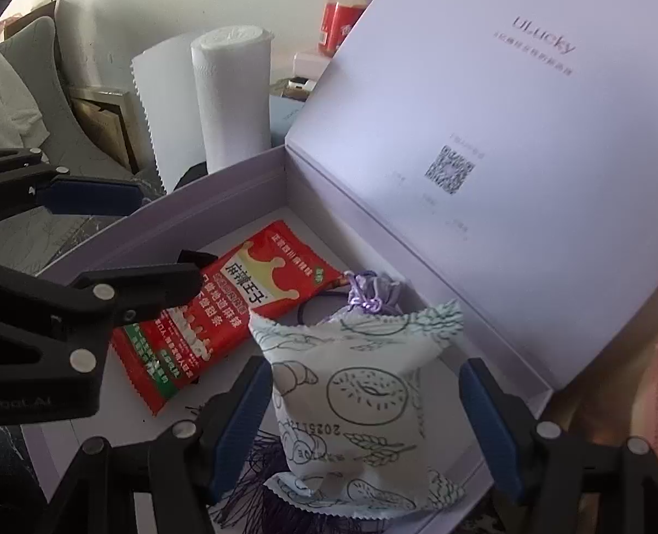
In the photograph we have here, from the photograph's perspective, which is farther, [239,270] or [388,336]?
[239,270]

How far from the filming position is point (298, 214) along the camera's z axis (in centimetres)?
25.3

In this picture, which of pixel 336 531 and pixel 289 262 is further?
pixel 289 262

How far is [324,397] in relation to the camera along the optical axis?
11.3cm

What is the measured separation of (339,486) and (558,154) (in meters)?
0.170

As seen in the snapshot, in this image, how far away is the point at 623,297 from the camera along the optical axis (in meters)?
0.104

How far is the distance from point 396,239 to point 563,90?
0.388 ft

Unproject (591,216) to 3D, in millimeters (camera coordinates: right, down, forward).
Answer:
(113, -23, 112)

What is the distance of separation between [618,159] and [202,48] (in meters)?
0.240

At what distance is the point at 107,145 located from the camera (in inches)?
29.03

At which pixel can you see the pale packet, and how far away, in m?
(356, 409), 0.108 m

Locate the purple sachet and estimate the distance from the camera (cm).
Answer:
(375, 299), 17.7 cm

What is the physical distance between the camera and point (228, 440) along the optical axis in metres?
0.077

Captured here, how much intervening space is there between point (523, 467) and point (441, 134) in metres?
0.150

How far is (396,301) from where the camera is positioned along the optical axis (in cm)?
18.3

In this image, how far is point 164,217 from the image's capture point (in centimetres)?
19.6

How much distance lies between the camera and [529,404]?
0.134 meters

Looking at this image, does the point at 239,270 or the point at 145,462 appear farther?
the point at 239,270

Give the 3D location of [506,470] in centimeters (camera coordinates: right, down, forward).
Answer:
(4.4, 5.2, 6.5)
